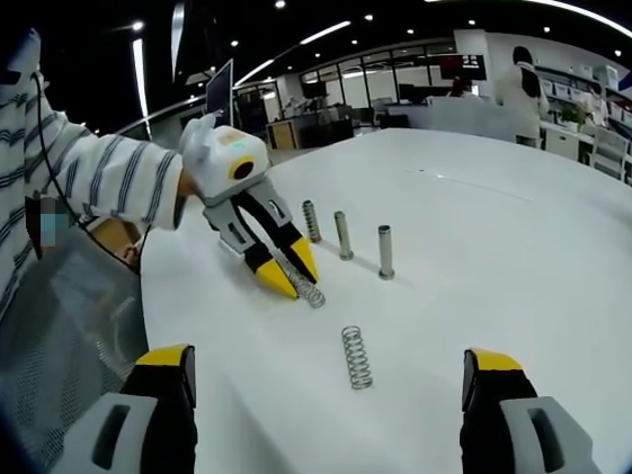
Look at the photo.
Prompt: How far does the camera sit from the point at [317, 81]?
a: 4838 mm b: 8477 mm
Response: a

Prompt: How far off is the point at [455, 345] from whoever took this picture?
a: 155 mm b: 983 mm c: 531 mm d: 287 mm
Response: a

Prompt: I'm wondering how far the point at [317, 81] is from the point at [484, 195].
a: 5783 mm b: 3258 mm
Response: a

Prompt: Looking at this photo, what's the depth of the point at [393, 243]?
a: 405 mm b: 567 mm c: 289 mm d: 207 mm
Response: c

